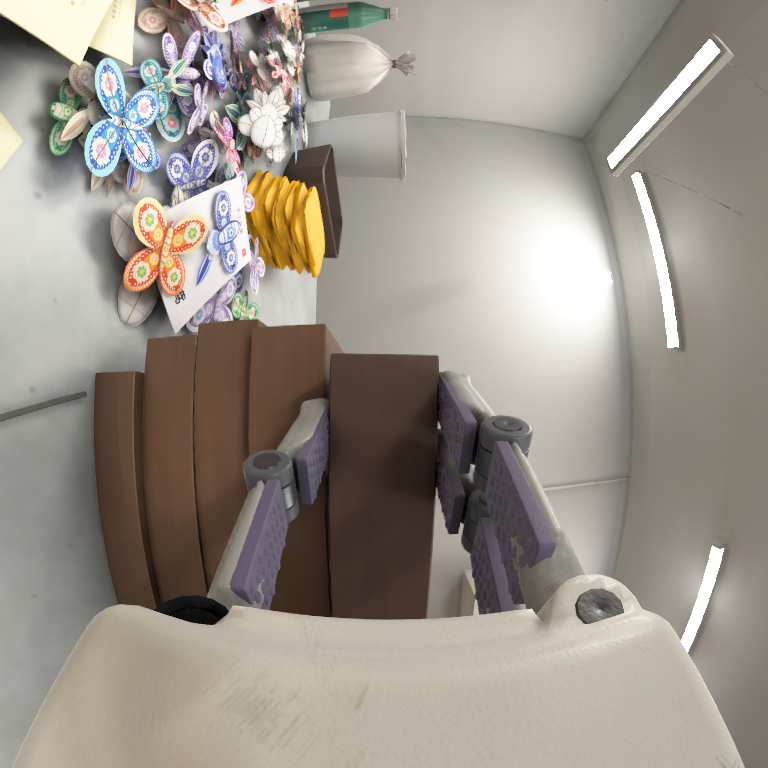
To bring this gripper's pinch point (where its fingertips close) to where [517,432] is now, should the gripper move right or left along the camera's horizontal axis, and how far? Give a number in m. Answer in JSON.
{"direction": "right", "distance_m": 0.036}

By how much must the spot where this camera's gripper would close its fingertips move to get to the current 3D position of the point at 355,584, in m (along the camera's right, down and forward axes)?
(-0.012, 0.062, -0.004)

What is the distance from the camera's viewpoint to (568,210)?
200.2 centimetres

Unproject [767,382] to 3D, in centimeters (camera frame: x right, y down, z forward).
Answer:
(169.5, -0.7, 80.7)

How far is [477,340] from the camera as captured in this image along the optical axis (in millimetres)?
1979

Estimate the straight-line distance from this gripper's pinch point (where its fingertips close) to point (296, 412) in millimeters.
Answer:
61

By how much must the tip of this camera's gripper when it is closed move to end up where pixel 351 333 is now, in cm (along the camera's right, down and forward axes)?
(-19.2, -32.1, 186.8)

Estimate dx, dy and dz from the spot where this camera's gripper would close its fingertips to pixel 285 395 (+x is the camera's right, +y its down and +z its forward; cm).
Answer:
(-5.1, -1.5, 4.2)

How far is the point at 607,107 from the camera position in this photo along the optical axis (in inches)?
61.34

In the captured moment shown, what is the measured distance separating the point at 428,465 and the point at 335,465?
3.6 cm

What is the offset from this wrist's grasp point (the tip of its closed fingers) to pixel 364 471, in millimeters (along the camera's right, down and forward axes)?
(-7, 12, -1)

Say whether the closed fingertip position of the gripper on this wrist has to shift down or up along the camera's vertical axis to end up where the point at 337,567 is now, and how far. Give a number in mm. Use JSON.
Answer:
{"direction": "down", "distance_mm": 54}

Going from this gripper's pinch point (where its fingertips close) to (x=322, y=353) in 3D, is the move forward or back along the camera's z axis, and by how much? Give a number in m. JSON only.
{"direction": "forward", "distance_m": 0.044}

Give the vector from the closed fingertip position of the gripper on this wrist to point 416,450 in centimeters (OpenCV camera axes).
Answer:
(1.2, 0.4, -0.1)

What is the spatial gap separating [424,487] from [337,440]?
0.125 feet

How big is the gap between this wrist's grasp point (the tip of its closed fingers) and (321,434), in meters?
0.025

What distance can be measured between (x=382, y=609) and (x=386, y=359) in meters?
0.106

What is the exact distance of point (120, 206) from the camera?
0.533 ft

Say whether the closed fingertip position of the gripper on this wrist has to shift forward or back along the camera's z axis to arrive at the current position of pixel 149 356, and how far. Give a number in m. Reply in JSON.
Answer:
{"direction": "forward", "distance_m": 0.055}

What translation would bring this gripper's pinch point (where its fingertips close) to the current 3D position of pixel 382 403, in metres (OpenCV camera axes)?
(0.000, -0.014, 0.000)
